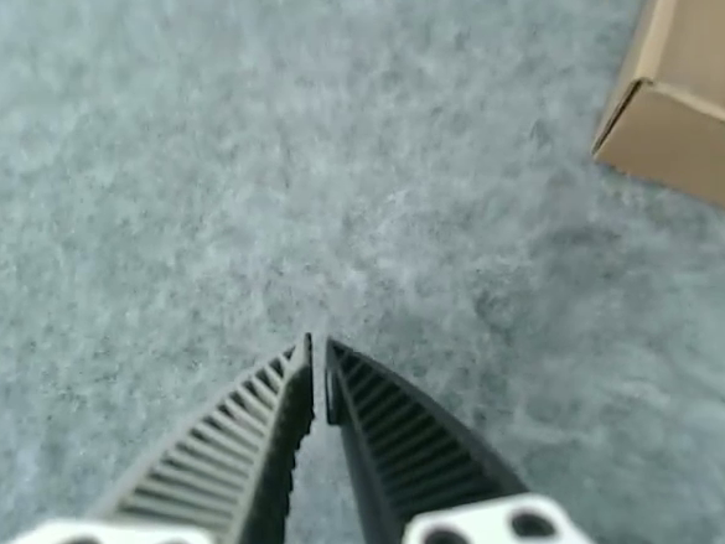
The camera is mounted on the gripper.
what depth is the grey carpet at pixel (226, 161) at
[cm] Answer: 19.3 cm from the camera.
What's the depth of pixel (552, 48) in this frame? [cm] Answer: Roughly 19.5 cm.
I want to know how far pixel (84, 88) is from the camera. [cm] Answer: Pixel (84, 88) sits about 20.9 cm away.
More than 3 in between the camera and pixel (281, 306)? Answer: Yes.
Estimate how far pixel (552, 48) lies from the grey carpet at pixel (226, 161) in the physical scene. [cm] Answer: Just about 12.0 cm.
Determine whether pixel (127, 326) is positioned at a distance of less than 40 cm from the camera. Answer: Yes.
